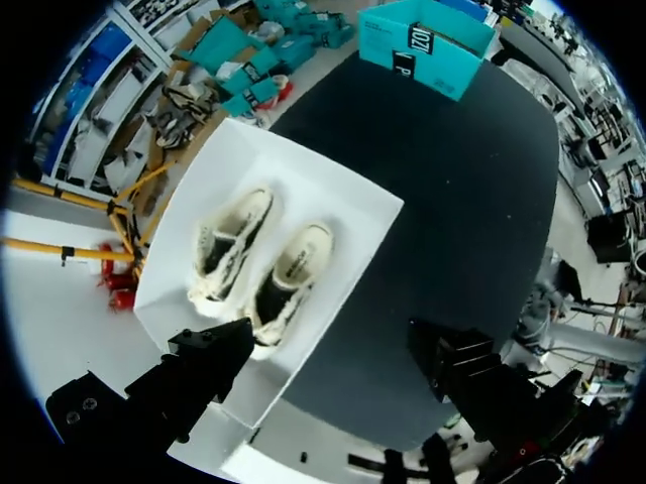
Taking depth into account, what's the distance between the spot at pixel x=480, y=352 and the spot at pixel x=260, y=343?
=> About 32.0 cm.
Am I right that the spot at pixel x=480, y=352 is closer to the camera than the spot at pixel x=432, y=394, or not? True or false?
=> True.
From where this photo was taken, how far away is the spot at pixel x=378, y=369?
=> About 34.4 cm.
